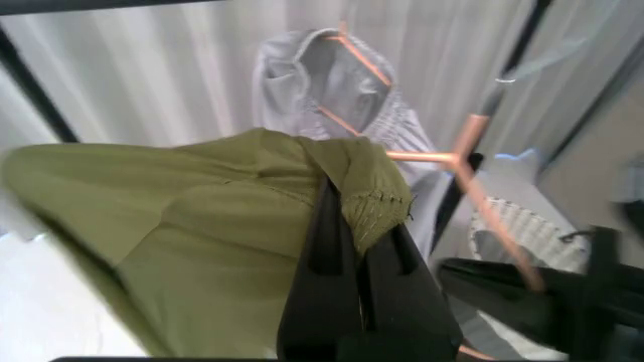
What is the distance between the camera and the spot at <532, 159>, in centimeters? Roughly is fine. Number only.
183
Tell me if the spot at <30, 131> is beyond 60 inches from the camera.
No
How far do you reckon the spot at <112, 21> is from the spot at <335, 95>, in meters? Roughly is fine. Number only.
0.76
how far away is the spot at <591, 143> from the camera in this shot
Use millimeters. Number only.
1433
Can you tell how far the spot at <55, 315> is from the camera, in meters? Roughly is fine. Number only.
1.20
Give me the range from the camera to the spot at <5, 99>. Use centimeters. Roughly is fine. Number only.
98
